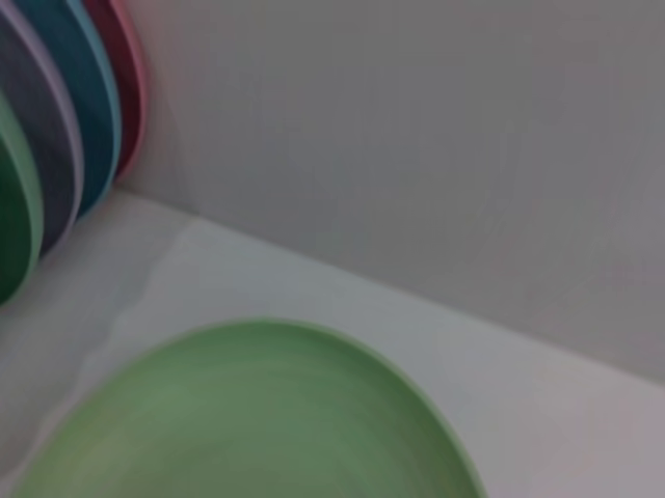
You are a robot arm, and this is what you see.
| the point at (163, 247) camera distance | 41.1cm. |
| the point at (622, 233) depth value | 32.0cm. |
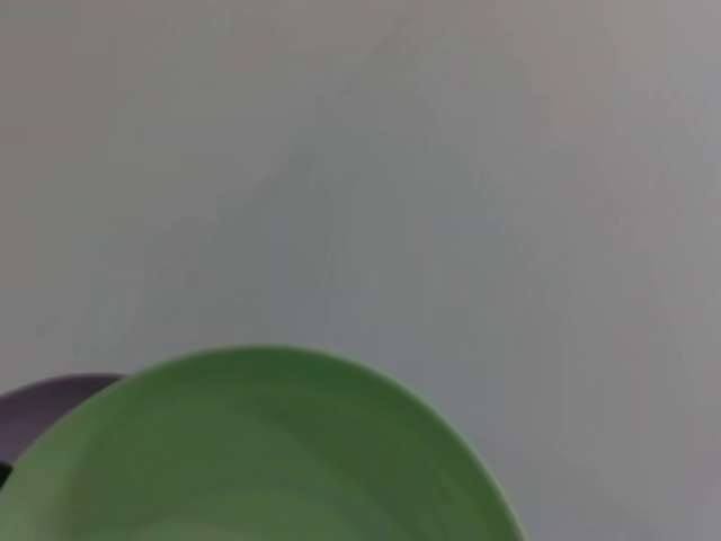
| the point at (498, 460) camera distance | 52.7cm. |
| the point at (104, 231) depth value | 56.2cm. |
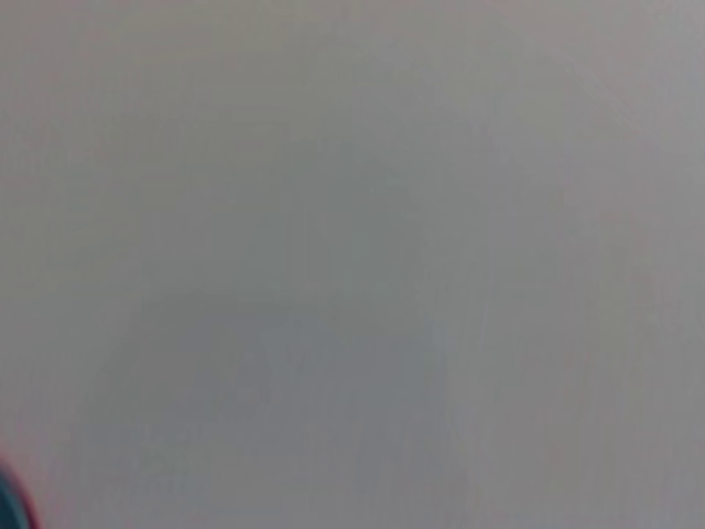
| the point at (193, 231) camera distance | 48.0cm. |
| the point at (599, 424) depth value | 42.9cm. |
